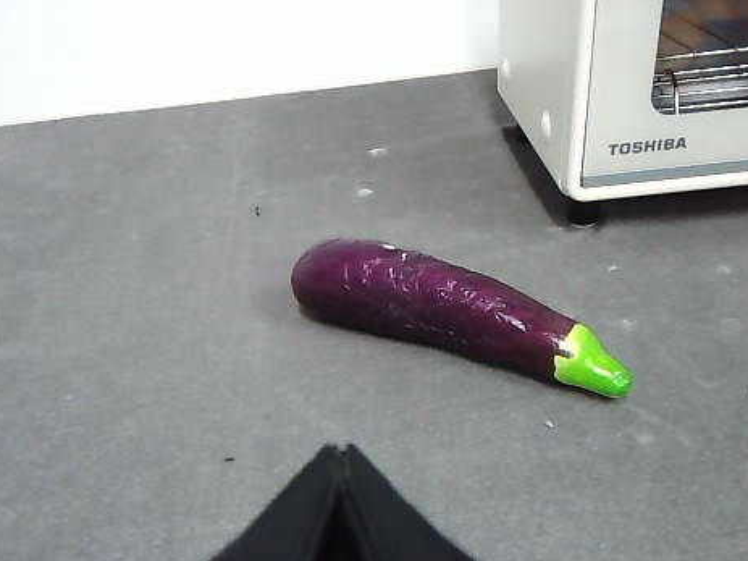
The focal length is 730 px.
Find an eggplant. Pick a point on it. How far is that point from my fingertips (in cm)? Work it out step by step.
Where the fingertips would meet: pixel (344, 497), depth ≈ 12.3 cm
Eggplant: pixel (382, 288), depth ≈ 34.7 cm
Forward = object depth - fingertip depth = 34.7 - 12.3 = 22.4 cm
Right of the fingertips ≈ 2.0 cm
Down from the fingertips ≈ -4.5 cm
Straight-line distance = √(forward² + right² + down²) = √(22.4² + 2.0² + (-4.5)²) = 22.9 cm
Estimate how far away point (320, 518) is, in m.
0.100
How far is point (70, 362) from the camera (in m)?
0.378
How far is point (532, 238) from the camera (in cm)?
43.5
